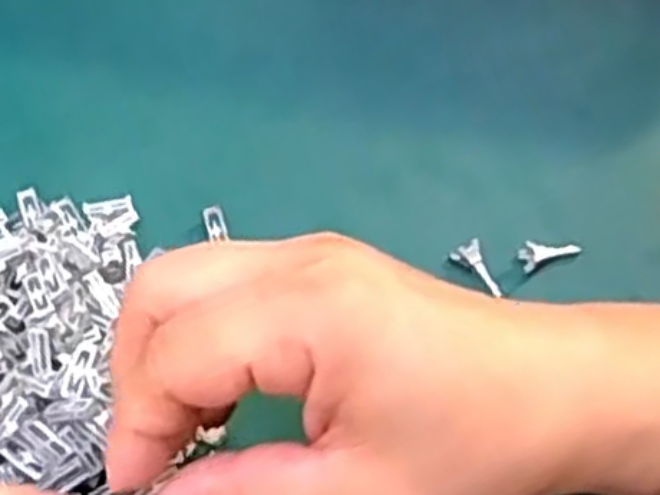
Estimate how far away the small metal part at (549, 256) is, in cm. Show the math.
Opposite edges: (520, 269), (580, 246)
Real size ≈ 2.1 cm
Size in pixels = √((580 − 520)² + (269 − 246)²) = 64 px
Focal length ≈ 1010 px
Distance = focal length × real size ÷ size in pixels = 1010 × 2.1 ÷ 64 = 33.1 cm
